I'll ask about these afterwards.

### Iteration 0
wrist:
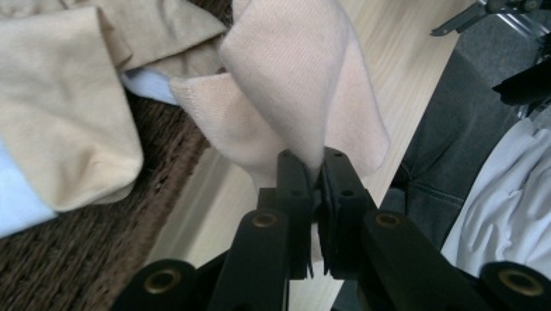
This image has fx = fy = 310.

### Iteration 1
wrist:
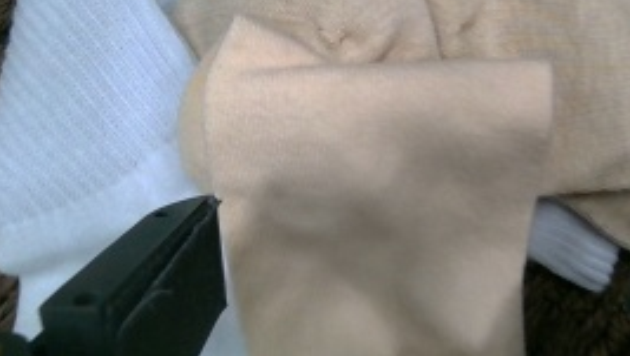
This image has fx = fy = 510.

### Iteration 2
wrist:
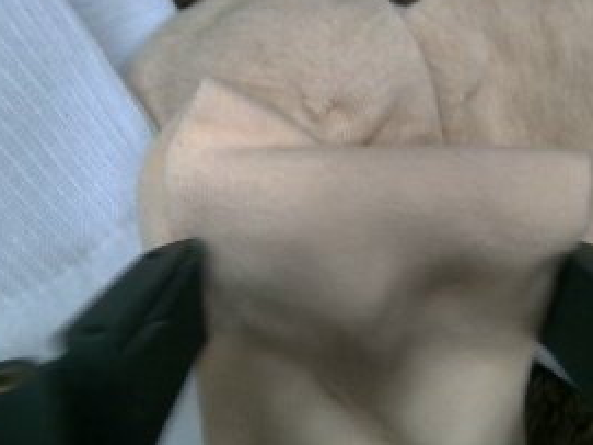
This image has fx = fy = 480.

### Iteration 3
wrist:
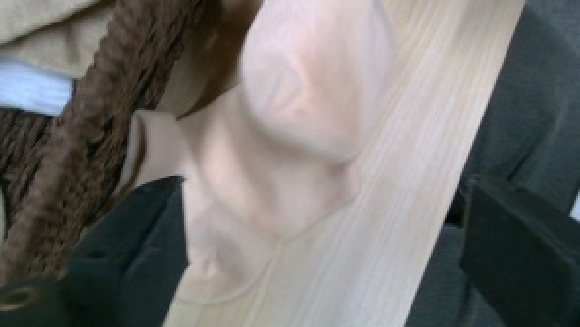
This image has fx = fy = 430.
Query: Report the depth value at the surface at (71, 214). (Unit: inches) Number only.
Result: 4.4
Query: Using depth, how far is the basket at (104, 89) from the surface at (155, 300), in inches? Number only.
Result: 1.8
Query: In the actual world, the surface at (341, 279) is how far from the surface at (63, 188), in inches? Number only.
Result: 6.4
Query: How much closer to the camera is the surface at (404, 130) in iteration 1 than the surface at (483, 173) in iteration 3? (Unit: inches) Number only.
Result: 9.9
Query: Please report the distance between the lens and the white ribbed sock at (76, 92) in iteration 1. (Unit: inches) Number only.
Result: 5.3
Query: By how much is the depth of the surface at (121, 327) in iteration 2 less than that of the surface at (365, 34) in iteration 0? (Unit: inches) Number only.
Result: 8.7
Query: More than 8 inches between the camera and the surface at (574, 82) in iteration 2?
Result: No.
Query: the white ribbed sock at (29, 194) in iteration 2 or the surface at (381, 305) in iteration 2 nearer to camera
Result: surface at (381, 305) in iteration 2
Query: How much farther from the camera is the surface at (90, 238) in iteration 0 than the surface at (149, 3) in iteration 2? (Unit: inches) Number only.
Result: 3.9
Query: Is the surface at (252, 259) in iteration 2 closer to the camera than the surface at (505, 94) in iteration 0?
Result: Yes.
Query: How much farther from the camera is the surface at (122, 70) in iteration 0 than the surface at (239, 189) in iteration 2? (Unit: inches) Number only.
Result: 5.0
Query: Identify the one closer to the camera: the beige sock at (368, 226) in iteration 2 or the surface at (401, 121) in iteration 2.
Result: beige sock at (368, 226) in iteration 2
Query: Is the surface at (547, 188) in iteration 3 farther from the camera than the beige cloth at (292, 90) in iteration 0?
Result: Yes.
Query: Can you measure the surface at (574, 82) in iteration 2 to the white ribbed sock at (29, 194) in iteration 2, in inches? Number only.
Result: 5.0
